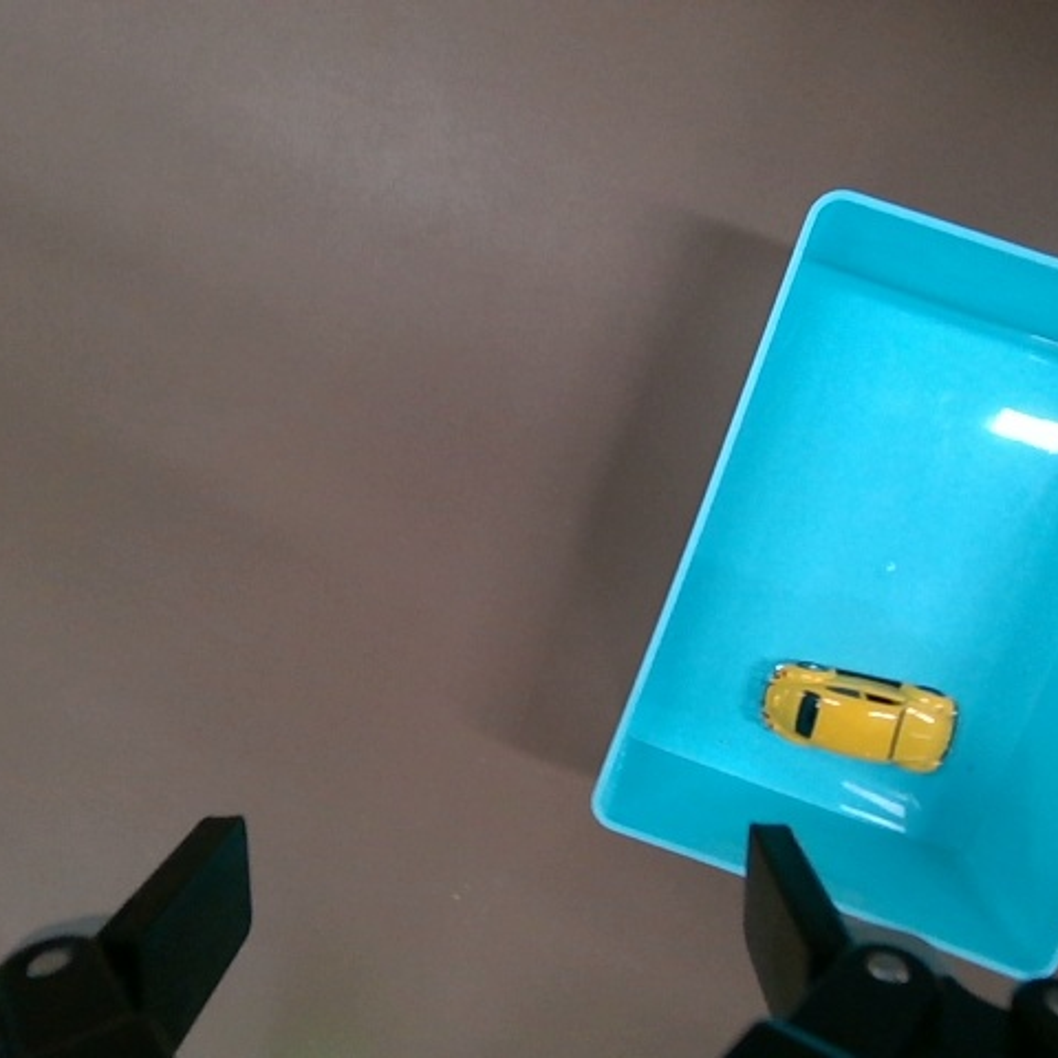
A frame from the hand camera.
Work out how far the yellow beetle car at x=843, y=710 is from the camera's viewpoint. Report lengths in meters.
The depth is 0.468 m.
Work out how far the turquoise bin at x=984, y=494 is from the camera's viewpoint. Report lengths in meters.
The depth is 0.478 m.
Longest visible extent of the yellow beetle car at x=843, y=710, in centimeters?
My estimate is 10.4 cm.
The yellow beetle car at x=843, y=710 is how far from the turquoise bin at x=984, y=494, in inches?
Best guess: 5.7 in.
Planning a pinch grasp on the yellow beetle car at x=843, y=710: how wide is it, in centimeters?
The yellow beetle car at x=843, y=710: about 4.6 cm.
